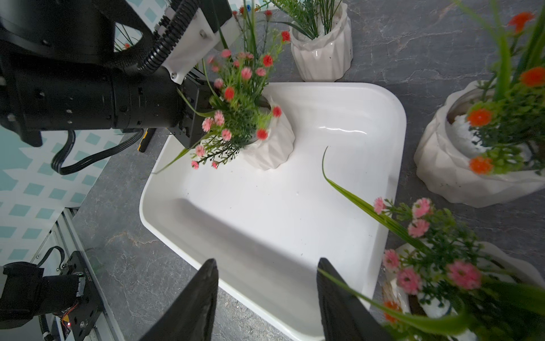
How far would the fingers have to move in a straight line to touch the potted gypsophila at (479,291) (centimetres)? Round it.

9 centimeters.

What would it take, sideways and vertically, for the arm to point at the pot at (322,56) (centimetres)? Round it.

Right 8 centimeters; up 10 centimeters.

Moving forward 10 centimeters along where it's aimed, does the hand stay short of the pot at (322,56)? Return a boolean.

True

